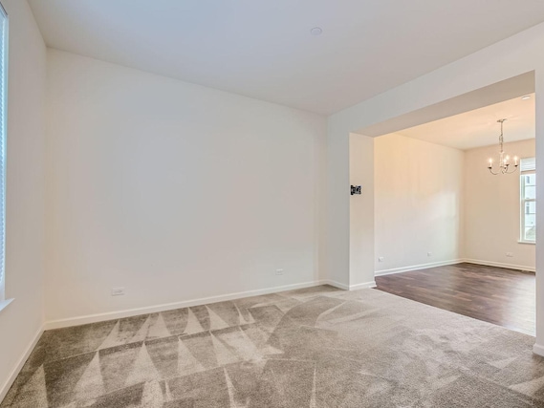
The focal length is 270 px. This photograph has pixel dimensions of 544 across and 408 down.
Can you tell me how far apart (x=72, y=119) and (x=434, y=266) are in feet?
25.0

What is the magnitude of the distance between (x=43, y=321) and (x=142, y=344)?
122 cm

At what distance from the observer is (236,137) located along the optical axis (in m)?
4.13

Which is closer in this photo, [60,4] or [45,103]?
[60,4]

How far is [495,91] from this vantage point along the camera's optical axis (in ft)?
9.74

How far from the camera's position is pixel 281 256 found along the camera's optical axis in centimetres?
449

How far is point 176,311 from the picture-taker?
139 inches

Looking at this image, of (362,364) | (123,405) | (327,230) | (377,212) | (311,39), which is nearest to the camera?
(123,405)

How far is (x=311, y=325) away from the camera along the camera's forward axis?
10.2 feet

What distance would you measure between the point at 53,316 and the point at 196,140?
2.62 meters

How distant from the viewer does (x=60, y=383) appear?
6.71 ft

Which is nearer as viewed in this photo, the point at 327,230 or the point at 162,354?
the point at 162,354

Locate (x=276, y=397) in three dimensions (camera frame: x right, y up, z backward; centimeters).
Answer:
(3, -133, -188)

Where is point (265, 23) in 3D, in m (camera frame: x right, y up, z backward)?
(-0.06, 1.71, -2.60)

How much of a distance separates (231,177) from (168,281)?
1666 millimetres

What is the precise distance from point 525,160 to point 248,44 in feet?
23.7

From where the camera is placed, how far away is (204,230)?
3.84 meters

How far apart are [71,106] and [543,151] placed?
4.83 metres

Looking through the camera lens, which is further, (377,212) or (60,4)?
(377,212)

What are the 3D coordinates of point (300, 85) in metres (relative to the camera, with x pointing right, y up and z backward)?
(0.40, 1.66, -3.83)

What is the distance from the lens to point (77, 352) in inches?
98.3

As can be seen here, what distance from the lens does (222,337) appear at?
2.78 meters

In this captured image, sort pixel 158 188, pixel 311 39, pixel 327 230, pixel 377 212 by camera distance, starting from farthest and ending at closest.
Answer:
pixel 377 212, pixel 327 230, pixel 158 188, pixel 311 39
